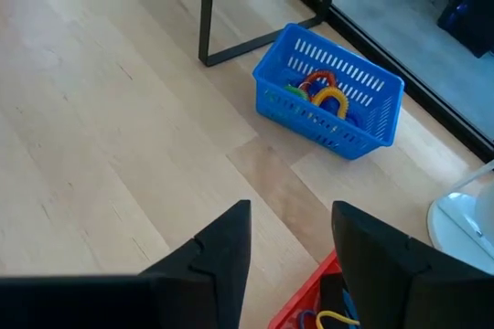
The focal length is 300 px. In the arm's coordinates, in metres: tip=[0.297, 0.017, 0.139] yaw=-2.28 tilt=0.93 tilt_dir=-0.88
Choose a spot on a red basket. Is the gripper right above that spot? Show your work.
Red basket: pixel (292, 311)
Where the gripper would land: (236, 285)
Error right in the image ≈ 0.035 m
Error up in the image ≈ -0.021 m
Image right, in the arm's axes = (cos(yaw), sin(yaw)) = (cos(-2.28), sin(-2.28)) = (-0.651, -0.759)
Image up, in the arm's axes = (-sin(yaw), cos(yaw)) = (0.759, -0.651)
Move = error right × image right + error up × image up = 0.035 × (-0.651, -0.759) + (-0.021) × (0.759, -0.651) = (-0.039, -0.013) m
Target = tip + move = (0.297, 0.017) + (-0.039, -0.013) = (0.258, 0.004) m
Distance to move = √((-0.039)² + (-0.013)²) = 0.041 m
Lined up (within 0.02 m)? 0.041 ≥ 0.02, so no
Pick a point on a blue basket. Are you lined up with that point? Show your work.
Blue basket: pixel (302, 54)
Where the gripper would land: (236, 285)
Error right in the image ≈ 0.062 m
Error up in the image ≈ 0.264 m
Image right, in the arm's axes = (cos(yaw), sin(yaw)) = (cos(-2.28), sin(-2.28)) = (-0.651, -0.759)
Image up, in the arm's axes = (-sin(yaw), cos(yaw)) = (0.759, -0.651)
Move = error right × image right + error up × image up = 0.062 × (-0.651, -0.759) + 0.264 × (0.759, -0.651) = (0.160, -0.219) m
Target = tip + move = (0.297, 0.017) + (0.160, -0.219) = (0.457, -0.202) m
Distance to move = √(0.160² + (-0.219)²) = 0.271 m
Lined up (within 0.02 m)? 0.271 ≥ 0.02, so no
